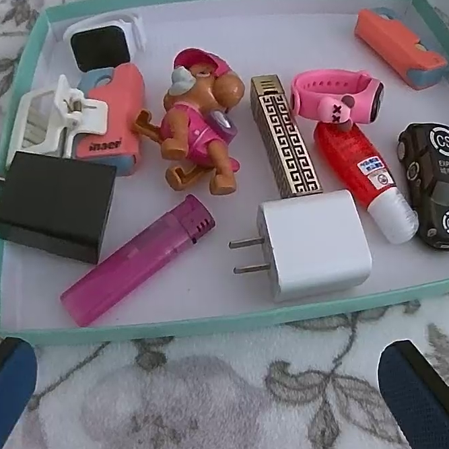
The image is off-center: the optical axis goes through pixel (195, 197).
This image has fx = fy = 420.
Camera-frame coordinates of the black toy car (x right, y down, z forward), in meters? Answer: (0.115, -0.016, 0.179)
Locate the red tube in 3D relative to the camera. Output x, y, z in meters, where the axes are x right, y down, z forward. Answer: (0.078, -0.020, 0.190)
